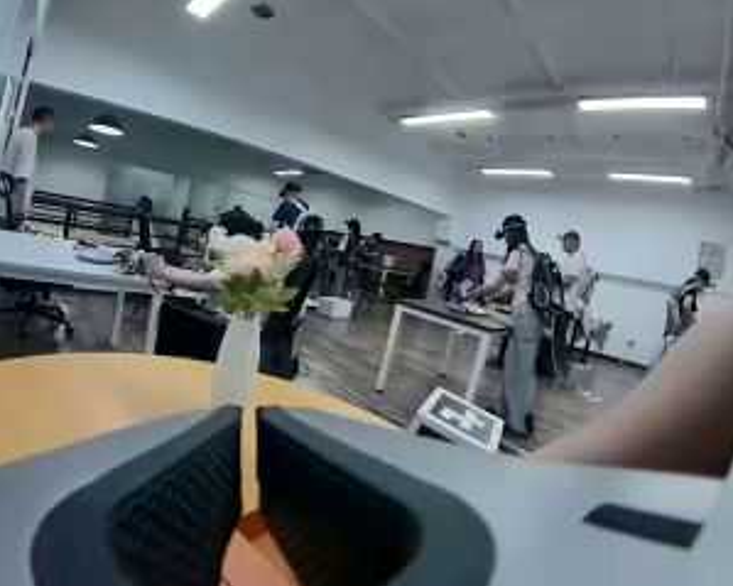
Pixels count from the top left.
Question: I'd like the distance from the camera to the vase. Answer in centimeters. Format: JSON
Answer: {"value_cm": 58}

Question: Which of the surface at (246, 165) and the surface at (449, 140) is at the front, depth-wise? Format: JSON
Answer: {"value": "surface at (246, 165)"}

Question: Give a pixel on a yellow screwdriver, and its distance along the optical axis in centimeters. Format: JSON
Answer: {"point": null, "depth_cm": null}

